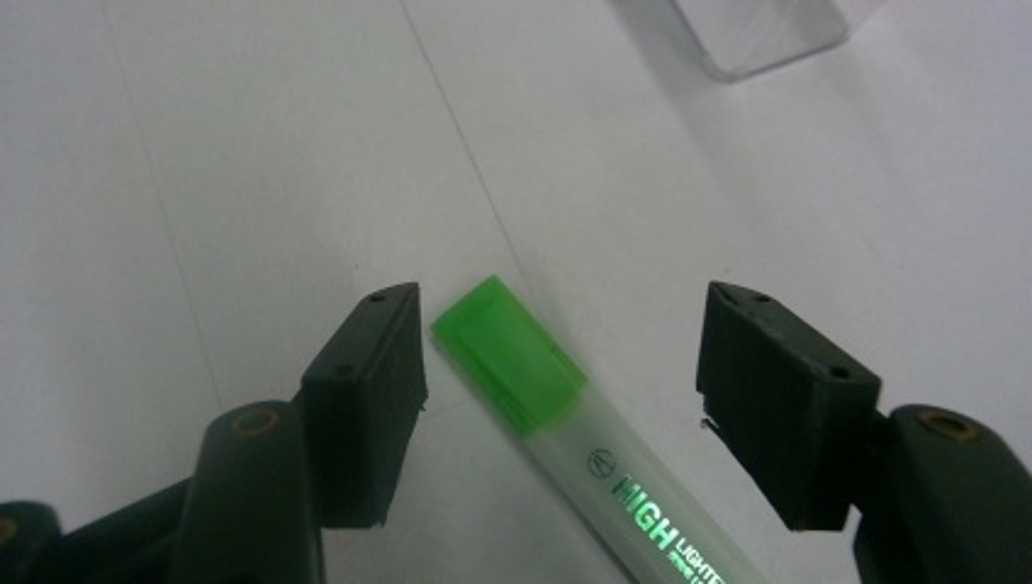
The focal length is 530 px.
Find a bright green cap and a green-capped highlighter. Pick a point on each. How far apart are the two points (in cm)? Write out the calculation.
Bright green cap: at (502, 346), depth ≈ 14.0 cm
Green-capped highlighter: at (651, 519), depth ≈ 13.2 cm
Gap across the image ≈ 5.7 cm
Depth gap = 14.0 − 13.2 = 0.8 cm
Distance = √(gap across the image² + depth gap²) = √(5.7² + 0.8²) = 5.8 cm
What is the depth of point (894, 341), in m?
0.165
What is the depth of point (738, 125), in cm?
17.9
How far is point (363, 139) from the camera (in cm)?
16.7
